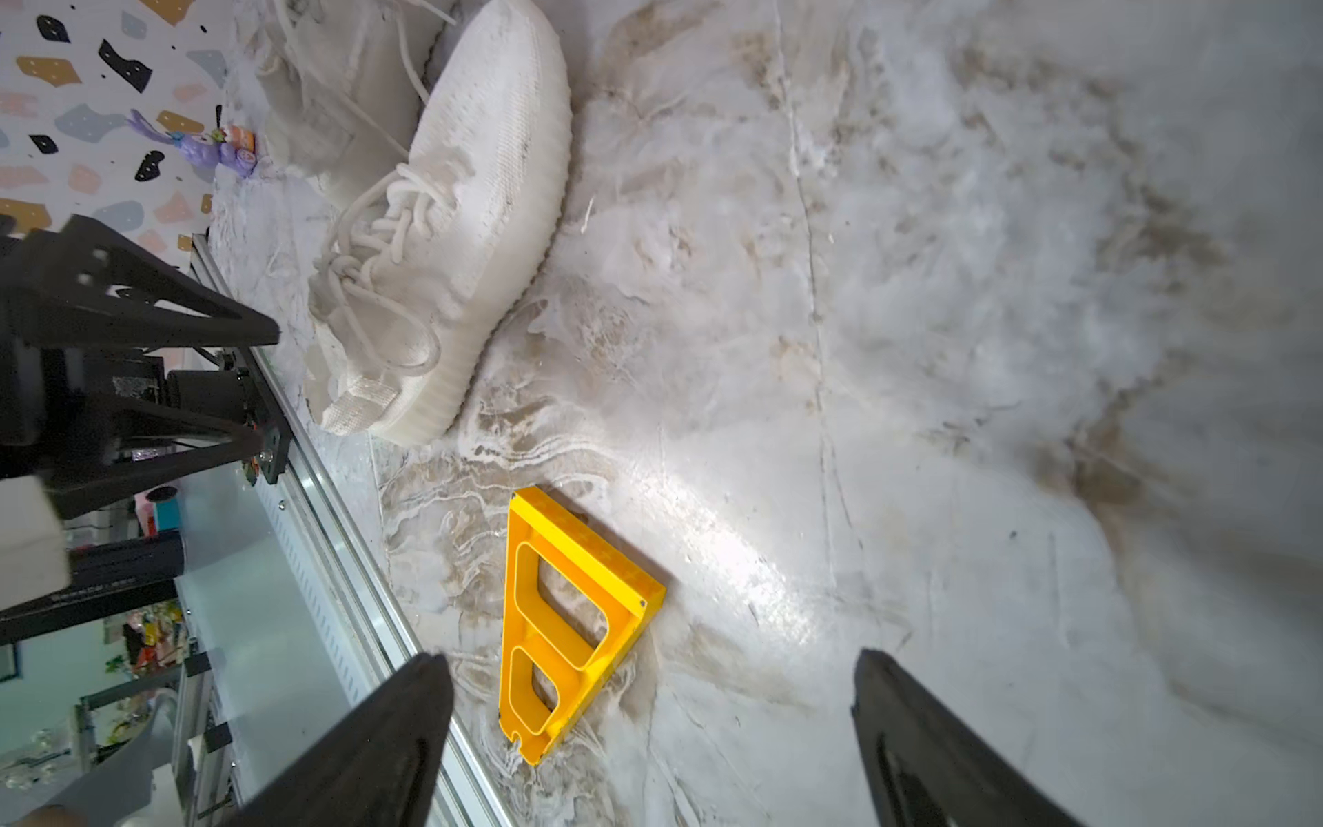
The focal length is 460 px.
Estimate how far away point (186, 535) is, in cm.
74.0
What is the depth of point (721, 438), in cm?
19.2
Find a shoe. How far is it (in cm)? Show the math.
Position in the image: (424, 273)
Endpoints: (374, 185), (534, 273)
Apparent size = sqrt((534 - 374)^2 + (273 - 185)^2) = 183 px
Real size: about 9.1 cm
Distance from the camera = focal length * real size / apparent size = 460 * 9.1 / 183 = 22.9 cm
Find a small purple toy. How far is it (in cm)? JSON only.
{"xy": [227, 145], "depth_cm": 47.4}
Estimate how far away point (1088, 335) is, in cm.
12.7
